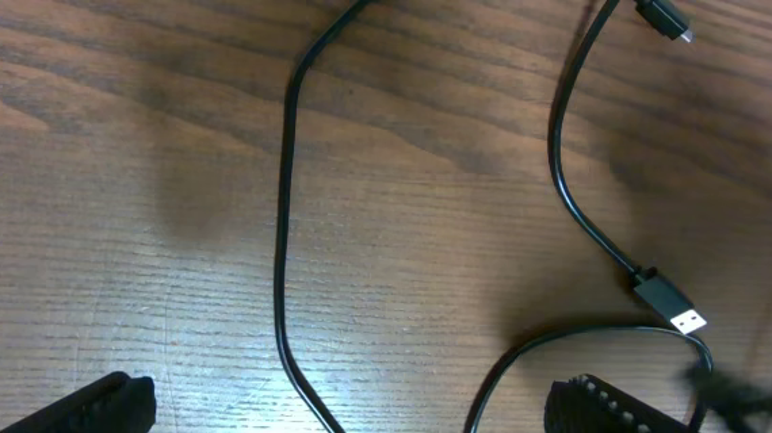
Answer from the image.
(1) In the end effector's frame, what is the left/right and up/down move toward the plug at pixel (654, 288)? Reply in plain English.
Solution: The in-plane displacement from the gripper axis to the plug at pixel (654, 288) amounts to 14.9 centimetres right and 4.2 centimetres down.
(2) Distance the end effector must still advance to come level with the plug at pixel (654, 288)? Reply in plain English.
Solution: The forward offset of the plug at pixel (654, 288) from the gripper's fingertips along the tool axis is 11.2 centimetres.
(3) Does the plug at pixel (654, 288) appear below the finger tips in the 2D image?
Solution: No.
